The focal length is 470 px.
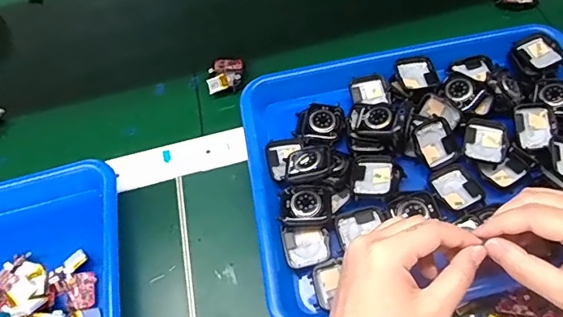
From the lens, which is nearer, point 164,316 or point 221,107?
point 164,316

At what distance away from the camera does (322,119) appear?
0.434m

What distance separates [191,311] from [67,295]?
3.95 inches

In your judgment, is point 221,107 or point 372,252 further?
point 221,107

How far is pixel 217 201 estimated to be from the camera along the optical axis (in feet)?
1.459

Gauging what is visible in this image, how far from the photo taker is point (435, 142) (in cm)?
41.3

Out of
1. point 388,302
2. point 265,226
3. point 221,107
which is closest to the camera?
point 388,302

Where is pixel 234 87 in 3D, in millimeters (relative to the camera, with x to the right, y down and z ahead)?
(-49, -76, 513)

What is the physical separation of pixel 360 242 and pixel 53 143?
0.369 meters

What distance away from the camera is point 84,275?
16.35 inches

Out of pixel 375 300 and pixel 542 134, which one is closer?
pixel 375 300

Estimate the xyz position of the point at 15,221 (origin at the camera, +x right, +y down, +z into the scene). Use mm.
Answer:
(-249, 59, 473)

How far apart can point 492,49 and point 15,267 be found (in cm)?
48.1

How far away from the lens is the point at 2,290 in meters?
0.414

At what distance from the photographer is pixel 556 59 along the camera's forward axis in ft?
1.405

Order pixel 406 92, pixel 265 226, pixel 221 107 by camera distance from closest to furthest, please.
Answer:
pixel 265 226 → pixel 406 92 → pixel 221 107

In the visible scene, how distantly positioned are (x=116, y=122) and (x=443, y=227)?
364 mm

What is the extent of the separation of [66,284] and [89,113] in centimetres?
19.8

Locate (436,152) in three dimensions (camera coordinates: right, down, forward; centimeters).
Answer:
(13.8, -0.5, 41.2)

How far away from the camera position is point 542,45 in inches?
17.27

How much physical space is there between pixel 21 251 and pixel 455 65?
0.447 meters

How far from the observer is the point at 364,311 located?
0.950 ft

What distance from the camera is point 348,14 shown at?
1.697m
